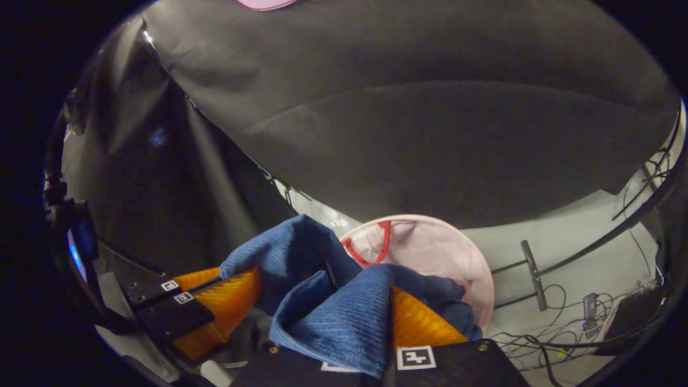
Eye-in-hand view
Could you estimate how far point (229, 102) is from the camera? I need it in inches. Digits only.
Answer:
17.4
What distance is point (483, 111) from the camera at? I need it in inches. Digits only.
Answer:
13.2
Can you tell how much farther the camera is from point (510, 272) than from point (444, 335)? I need it in inches. Digits only.
Answer:
17.8
From the camera, how far is point (408, 97)? I need it in inches. Digits only.
Answer:
14.9
Say which is more distant from the camera: point (311, 80) or point (368, 122).
Answer:
point (368, 122)
How far apart are point (311, 80) and point (510, 272) in real space, point to point? I need it in inches. Digits only.
Answer:
33.2
How long would a straight line from point (444, 335) to point (483, 111) be? I need it in inches. Digits only.
Answer:
16.9
